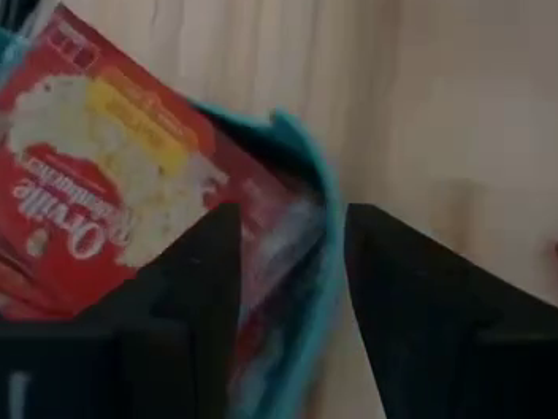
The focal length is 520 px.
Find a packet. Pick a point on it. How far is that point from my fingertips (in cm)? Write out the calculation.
Where the fingertips would meet: pixel (302, 228), depth ~ 11.0 cm
Packet: pixel (89, 162), depth ~ 23.4 cm
Ahead = object depth - fingertip depth = 23.4 - 11.0 = 12.4 cm
Right of the fingertips ~ -8.5 cm
Down from the fingertips ~ -0.8 cm
Straight-line distance = sqrt(ahead**2 + right**2 + down**2) = sqrt(12.4**2 + (-8.5)**2 + (-0.8)**2) = 15.1 cm
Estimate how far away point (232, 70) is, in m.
0.316
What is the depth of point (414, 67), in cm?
27.8
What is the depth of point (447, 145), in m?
0.262
